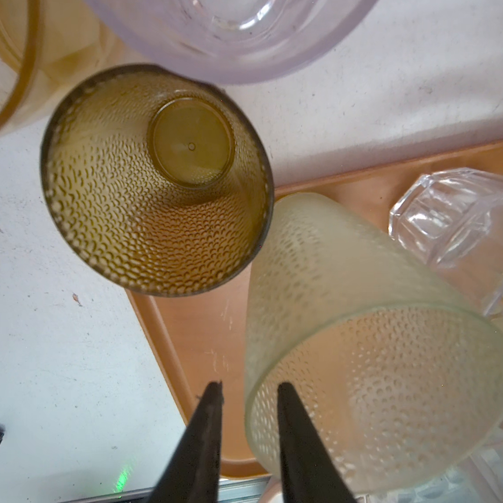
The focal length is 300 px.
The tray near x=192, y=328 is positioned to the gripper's left.
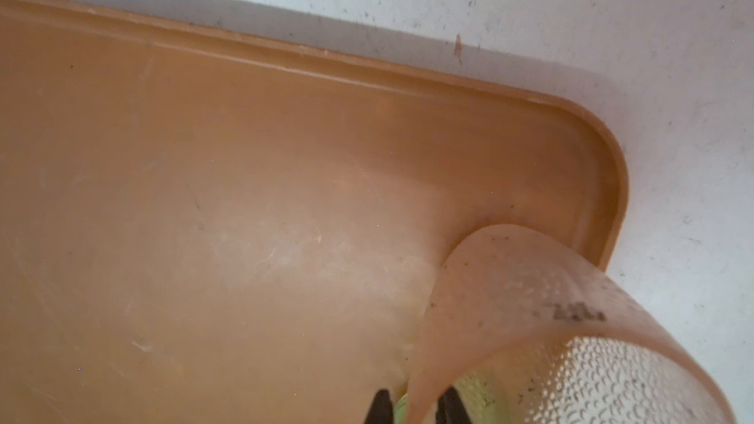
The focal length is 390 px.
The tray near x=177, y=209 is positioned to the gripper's left.
